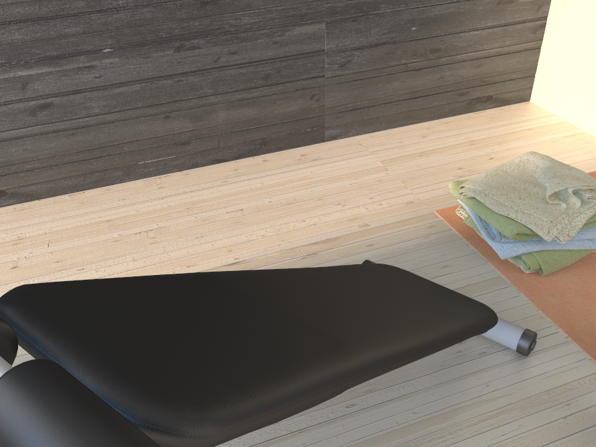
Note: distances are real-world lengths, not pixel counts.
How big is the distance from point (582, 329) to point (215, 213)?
3.90 feet

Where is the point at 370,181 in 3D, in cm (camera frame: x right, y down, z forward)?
(27, -16, 222)

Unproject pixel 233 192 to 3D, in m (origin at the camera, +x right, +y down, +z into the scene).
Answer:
(-0.24, -0.11, 2.17)

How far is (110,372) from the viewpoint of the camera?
582 mm

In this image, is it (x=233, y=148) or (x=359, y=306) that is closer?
(x=359, y=306)

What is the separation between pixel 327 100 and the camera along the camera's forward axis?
2.39 meters

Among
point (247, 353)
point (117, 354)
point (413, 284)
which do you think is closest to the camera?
point (117, 354)

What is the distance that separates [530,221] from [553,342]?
0.36 metres

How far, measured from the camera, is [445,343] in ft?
3.59

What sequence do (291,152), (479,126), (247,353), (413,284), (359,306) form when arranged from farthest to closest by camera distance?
(479,126) → (291,152) → (413,284) → (359,306) → (247,353)

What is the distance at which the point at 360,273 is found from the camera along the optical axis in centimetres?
138

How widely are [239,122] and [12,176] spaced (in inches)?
33.3

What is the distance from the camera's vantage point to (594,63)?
2.39 metres

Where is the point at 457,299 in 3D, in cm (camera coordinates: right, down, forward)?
(38, 18, 143)

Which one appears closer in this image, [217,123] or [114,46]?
[114,46]

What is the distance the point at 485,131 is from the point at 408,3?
0.64m

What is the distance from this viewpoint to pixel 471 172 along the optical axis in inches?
88.8

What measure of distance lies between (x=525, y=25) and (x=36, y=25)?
6.35ft

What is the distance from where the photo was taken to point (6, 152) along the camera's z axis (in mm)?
2029

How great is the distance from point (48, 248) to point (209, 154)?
0.71 metres

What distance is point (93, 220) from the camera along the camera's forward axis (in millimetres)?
2043

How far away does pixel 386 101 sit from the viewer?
2493mm

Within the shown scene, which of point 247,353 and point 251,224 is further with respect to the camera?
point 251,224
